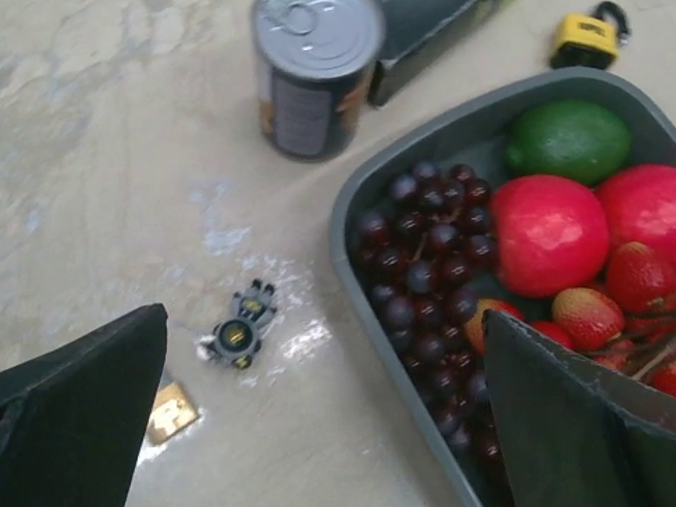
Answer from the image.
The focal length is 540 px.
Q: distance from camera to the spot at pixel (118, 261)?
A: I'd estimate 35.9 centimetres.
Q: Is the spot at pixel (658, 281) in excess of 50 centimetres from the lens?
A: no
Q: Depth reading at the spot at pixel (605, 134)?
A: Roughly 35.2 centimetres.
